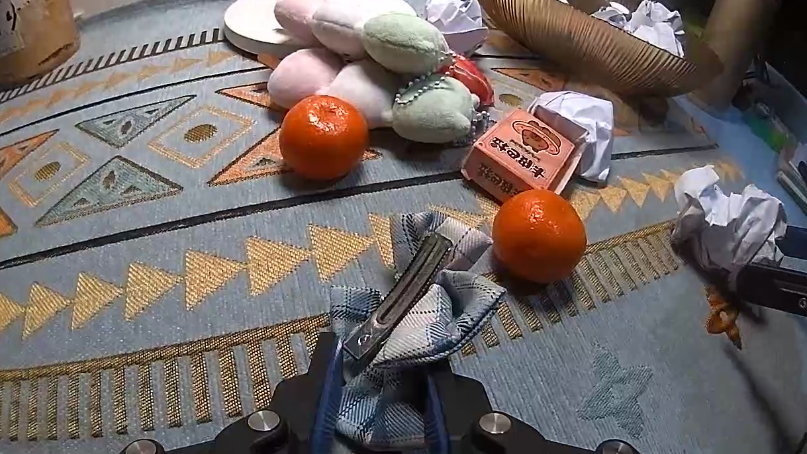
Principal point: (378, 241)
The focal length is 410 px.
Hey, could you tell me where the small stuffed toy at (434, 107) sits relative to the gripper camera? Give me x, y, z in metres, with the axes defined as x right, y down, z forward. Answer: (0.027, -0.063, 0.185)
